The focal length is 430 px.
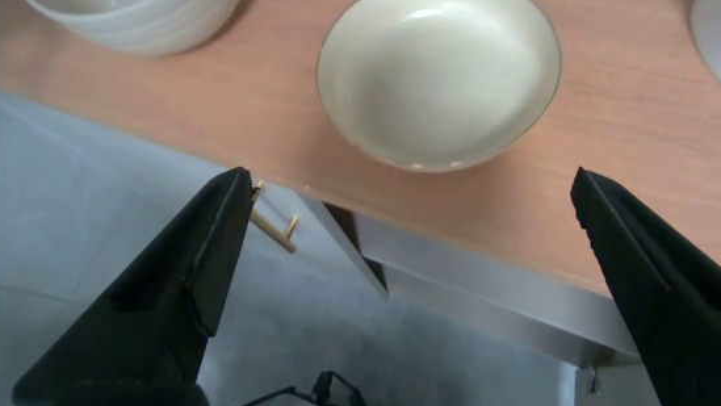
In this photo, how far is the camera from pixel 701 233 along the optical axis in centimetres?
21.8

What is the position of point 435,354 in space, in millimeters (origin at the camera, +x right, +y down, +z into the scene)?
(164, 329, 933)

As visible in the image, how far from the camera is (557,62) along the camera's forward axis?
0.25 metres

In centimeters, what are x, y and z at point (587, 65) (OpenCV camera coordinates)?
(14.6, -8.9, 26.5)

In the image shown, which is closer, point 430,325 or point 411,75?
point 411,75

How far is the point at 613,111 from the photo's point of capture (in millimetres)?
250

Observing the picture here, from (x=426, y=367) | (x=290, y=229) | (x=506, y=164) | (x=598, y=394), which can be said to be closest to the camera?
(x=506, y=164)

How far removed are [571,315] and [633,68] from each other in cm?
37.0

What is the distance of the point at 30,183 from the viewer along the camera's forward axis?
2.080 feet

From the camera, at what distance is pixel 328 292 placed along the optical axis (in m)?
1.03

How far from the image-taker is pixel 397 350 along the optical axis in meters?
0.96

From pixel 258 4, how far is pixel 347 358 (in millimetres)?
820

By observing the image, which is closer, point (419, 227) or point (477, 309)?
point (419, 227)

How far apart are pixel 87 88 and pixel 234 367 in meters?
0.84

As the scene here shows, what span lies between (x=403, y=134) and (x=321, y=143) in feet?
0.19

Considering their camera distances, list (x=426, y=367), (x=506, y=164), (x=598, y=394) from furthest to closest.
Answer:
(x=426, y=367)
(x=598, y=394)
(x=506, y=164)

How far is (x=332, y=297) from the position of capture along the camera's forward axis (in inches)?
40.30

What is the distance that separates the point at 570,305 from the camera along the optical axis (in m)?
0.53

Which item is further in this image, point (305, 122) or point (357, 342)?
point (357, 342)

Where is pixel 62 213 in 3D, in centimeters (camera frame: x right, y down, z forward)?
(-46.4, 1.6, 68.9)

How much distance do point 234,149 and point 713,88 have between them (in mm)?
309

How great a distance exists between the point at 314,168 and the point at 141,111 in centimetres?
15.7

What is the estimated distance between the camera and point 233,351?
1056 mm
